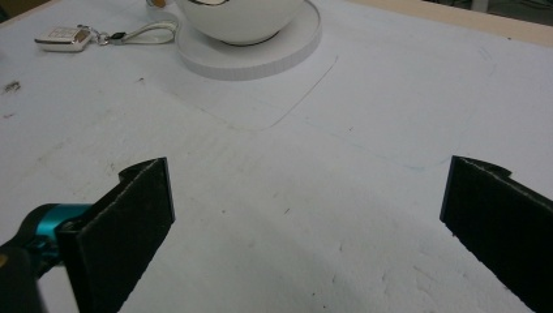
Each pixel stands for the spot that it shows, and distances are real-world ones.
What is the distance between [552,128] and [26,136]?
44.9 centimetres

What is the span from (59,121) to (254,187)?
0.703 ft

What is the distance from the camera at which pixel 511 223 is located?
7.1cm

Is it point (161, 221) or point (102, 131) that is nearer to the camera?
point (161, 221)

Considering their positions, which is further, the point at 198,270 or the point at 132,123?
the point at 132,123

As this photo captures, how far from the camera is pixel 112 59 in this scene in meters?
0.333

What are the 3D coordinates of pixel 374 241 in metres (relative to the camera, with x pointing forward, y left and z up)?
(0.176, -0.061, -0.053)

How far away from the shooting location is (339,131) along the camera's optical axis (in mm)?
233

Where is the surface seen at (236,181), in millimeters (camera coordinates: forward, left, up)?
(212, 29, -19)

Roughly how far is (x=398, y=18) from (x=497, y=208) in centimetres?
31.5

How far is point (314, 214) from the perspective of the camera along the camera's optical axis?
0.191m

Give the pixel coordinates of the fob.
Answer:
(61, 37)

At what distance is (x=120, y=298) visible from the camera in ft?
0.215

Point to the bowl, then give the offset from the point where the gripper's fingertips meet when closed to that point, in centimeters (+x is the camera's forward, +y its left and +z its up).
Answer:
(238, 17), offset (13.3, 4.2, 12.7)

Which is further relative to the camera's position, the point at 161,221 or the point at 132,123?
the point at 132,123

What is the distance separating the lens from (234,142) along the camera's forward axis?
0.236 m

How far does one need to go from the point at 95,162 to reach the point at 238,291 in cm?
16.6

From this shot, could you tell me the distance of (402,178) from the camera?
0.658 feet

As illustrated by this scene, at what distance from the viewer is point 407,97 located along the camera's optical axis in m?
0.248
